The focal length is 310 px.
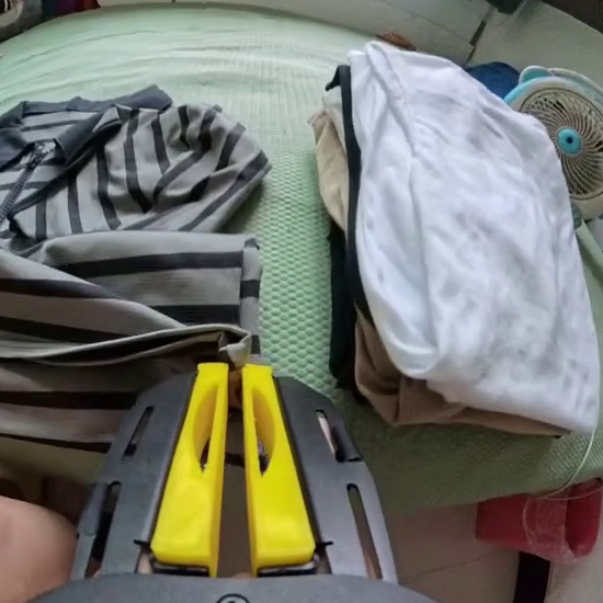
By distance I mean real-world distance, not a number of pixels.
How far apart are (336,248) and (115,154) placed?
261mm

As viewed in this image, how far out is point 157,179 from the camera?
275 millimetres

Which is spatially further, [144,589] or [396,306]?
[396,306]

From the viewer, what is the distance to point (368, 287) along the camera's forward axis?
151 millimetres

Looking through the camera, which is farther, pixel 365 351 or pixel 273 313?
pixel 273 313

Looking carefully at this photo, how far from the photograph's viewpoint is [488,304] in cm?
14.0

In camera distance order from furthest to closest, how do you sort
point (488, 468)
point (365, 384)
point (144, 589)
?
point (488, 468), point (365, 384), point (144, 589)

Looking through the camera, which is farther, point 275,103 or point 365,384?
point 275,103

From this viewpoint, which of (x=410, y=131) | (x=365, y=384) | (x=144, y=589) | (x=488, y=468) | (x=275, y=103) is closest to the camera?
(x=144, y=589)

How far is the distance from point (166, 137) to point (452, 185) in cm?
29.2

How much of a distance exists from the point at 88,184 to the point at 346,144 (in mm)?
255

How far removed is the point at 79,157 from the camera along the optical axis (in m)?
0.272

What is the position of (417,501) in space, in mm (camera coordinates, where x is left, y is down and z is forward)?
(-123, 185, 249)

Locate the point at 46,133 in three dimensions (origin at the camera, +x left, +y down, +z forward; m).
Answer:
(0.321, -0.256, 0.299)

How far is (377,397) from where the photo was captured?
17.5 centimetres

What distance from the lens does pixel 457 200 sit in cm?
17.8

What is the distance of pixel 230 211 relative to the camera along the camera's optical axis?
0.263 m

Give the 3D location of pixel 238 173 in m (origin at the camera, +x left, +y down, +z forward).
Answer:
(0.054, -0.120, 0.275)

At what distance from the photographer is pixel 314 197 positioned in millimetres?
323

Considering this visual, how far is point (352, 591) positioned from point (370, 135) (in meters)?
0.263

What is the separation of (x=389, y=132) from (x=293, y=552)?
26.2cm

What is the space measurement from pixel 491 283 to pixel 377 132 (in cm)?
14.4

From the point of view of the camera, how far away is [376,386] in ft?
0.592
